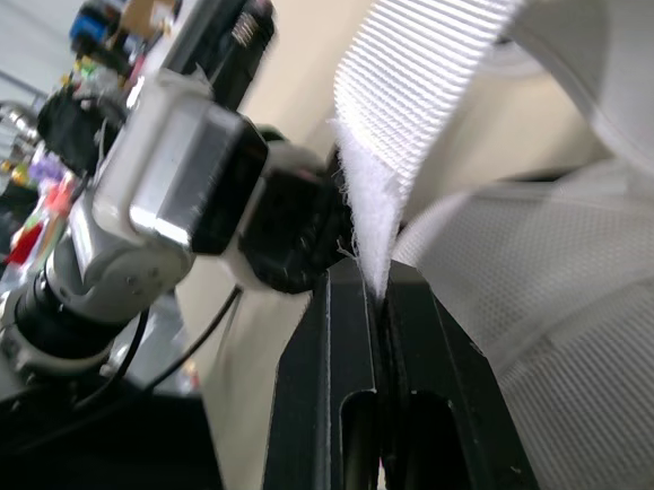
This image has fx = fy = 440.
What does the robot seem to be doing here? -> Gripping the end of a fabric strap.
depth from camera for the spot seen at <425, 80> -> 0.072 m
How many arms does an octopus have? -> Eight arms.
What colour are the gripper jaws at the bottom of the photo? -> The gripper jaws are black.
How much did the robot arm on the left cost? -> Can't tell from the photo.
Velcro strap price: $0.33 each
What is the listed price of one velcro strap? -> The velcro strap is listed at $0.33 each.
